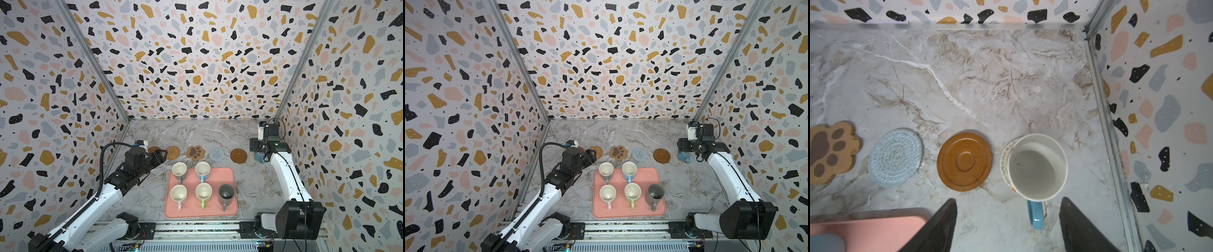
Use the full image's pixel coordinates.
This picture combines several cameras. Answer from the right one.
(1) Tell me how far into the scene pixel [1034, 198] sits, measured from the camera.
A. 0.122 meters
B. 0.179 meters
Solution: B. 0.179 meters
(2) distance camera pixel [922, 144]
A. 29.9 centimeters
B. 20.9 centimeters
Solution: A. 29.9 centimeters
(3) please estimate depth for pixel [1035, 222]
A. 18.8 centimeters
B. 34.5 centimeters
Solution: A. 18.8 centimeters
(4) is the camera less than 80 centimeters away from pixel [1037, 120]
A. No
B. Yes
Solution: B. Yes
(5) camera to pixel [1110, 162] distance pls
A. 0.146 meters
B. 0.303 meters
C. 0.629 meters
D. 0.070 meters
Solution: B. 0.303 meters
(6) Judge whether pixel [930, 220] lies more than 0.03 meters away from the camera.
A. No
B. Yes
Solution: B. Yes
